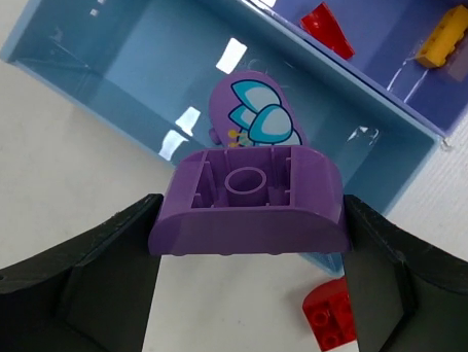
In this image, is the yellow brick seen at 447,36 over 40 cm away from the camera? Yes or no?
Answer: No.
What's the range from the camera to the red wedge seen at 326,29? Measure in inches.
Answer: 8.0 in.
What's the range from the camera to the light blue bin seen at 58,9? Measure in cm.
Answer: 16.8 cm.
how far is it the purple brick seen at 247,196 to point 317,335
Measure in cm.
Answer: 15.1 cm.
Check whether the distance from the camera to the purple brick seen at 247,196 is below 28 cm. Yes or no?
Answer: Yes.
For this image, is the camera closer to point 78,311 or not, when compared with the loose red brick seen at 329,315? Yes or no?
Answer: Yes.
